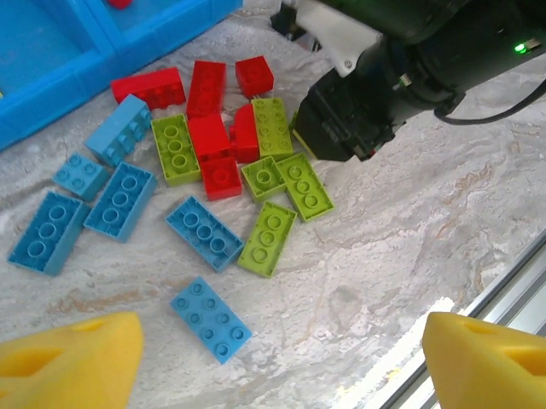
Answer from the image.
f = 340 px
jaw tip to the blue brick distance ... 7.2 inches
